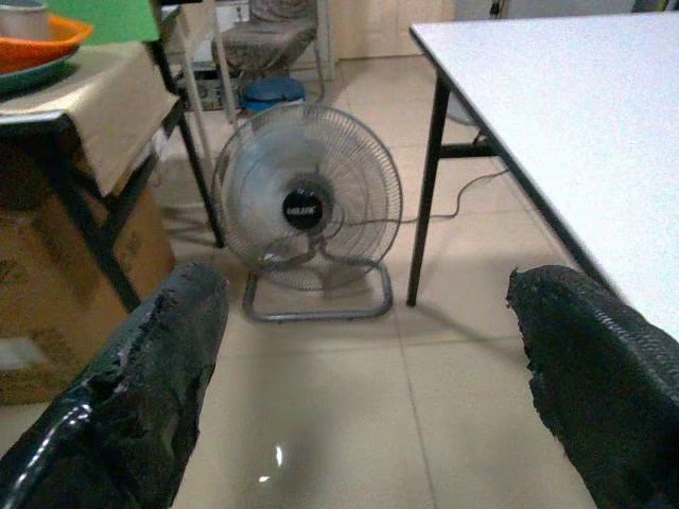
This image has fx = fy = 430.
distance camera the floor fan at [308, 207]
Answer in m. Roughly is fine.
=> 0.91 meters
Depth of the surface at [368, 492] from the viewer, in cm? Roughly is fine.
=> 79 centimeters
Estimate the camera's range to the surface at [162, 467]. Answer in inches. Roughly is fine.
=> 3 inches
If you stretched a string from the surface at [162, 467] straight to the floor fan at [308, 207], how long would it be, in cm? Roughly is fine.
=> 85 centimeters
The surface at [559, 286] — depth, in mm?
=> 82 millimeters
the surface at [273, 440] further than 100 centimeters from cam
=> no
